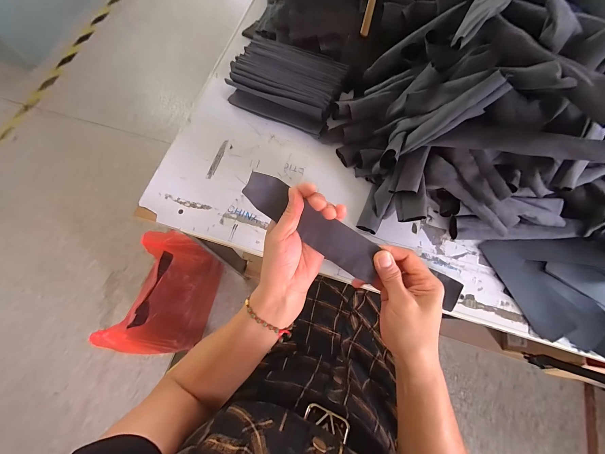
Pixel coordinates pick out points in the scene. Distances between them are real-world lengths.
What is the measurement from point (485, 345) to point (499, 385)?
0.826ft

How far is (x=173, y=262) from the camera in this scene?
86.2cm

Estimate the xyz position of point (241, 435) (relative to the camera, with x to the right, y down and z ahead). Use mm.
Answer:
(-55, 190, 236)

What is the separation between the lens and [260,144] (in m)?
0.466

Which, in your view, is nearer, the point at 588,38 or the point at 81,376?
the point at 588,38

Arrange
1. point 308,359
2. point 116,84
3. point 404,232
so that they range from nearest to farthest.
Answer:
point 404,232 < point 308,359 < point 116,84

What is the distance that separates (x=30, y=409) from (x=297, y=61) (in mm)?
1506

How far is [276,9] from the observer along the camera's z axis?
50.5 centimetres

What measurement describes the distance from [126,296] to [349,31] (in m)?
1.257

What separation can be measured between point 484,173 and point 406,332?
0.232 metres

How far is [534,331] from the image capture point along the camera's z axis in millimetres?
375

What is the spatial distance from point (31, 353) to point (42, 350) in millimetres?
48

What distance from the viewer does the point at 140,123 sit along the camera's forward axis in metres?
1.474

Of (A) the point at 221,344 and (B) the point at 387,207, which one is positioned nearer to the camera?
(A) the point at 221,344

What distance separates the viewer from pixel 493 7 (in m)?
0.278

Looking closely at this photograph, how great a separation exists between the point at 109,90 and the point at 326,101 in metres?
1.703

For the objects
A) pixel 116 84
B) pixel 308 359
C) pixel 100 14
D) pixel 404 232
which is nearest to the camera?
pixel 404 232

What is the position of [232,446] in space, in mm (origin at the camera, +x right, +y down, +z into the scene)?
(-61, 190, 225)

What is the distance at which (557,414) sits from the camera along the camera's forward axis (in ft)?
3.368

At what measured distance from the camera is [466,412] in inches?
39.09

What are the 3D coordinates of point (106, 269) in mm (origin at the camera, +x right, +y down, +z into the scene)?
(-889, 193, 1174)

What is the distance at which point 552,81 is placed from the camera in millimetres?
245

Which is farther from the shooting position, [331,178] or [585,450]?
[585,450]
